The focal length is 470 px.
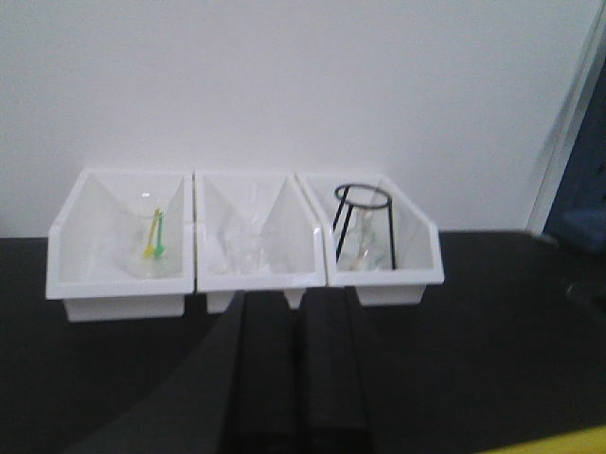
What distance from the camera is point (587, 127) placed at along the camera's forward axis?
80.2 cm

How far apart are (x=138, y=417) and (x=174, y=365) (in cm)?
47.3

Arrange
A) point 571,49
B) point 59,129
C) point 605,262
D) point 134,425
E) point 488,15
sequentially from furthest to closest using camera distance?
point 605,262, point 571,49, point 488,15, point 59,129, point 134,425

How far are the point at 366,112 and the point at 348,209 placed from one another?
0.616 ft

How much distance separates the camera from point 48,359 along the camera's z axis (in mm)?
502

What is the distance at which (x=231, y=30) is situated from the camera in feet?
2.100

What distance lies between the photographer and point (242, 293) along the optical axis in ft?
0.369

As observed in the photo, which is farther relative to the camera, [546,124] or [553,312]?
[546,124]

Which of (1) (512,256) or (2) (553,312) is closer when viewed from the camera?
(2) (553,312)

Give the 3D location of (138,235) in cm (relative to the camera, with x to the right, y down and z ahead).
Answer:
(-21.5, 3.9, 65.8)

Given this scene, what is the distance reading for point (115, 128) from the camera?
66.7 centimetres

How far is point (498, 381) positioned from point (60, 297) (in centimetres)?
50.0

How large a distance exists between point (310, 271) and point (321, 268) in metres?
0.017

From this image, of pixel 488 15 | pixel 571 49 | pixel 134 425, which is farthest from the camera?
pixel 571 49

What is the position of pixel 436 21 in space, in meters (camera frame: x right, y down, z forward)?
(0.213, -0.276, 0.692)

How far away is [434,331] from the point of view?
1.999 feet

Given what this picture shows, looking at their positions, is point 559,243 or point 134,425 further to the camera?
point 559,243

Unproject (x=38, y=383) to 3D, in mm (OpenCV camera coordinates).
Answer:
(-255, 176, 474)

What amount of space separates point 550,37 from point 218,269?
0.627 metres

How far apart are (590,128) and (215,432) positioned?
0.914 meters

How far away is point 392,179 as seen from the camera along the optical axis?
80.0 centimetres

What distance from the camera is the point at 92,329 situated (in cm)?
54.8

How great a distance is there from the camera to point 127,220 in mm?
679
